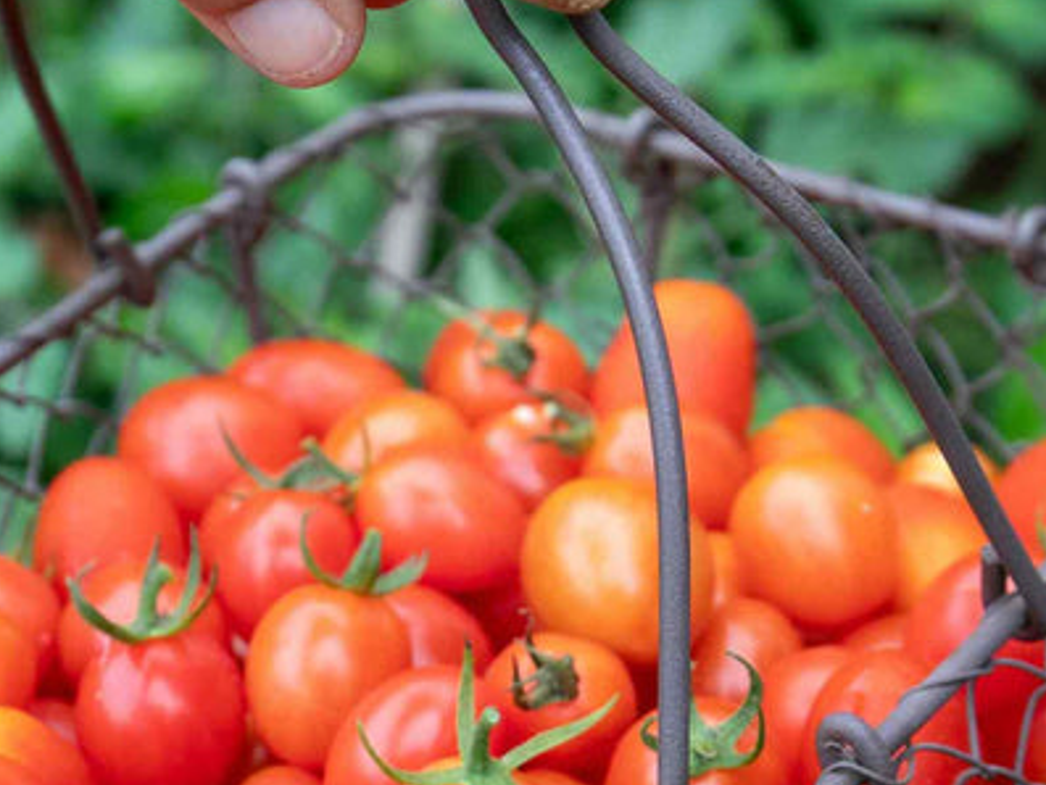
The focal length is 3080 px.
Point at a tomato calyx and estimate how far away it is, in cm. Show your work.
Position in the image: (486, 765)
Edge pixels: (362, 746), (591, 728)
Span in the image = √((591 − 362)² + (746 − 728)²) = 230 px
Real span ≈ 3.3 cm
Depth = focal length × real span ÷ span in the image = 3080 × 3.3 ÷ 230 = 44.2 cm
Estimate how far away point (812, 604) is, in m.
0.511
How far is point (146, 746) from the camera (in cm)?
49.4
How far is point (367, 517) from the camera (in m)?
0.521
